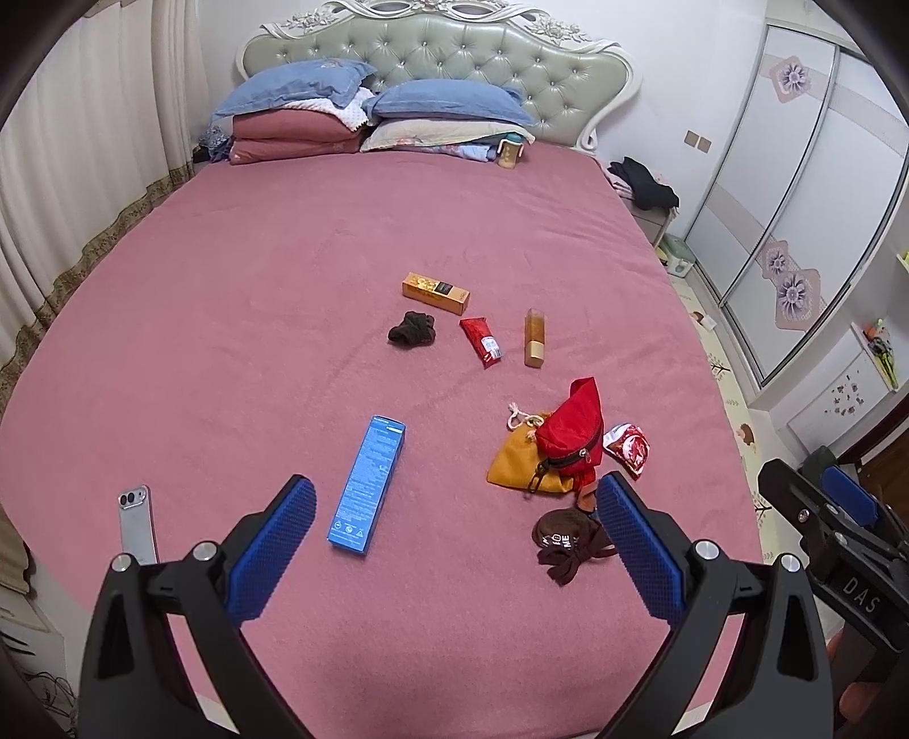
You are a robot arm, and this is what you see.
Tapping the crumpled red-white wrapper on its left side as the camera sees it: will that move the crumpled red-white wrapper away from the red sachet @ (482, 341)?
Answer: Yes
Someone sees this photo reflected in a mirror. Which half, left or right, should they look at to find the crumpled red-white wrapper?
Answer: Left
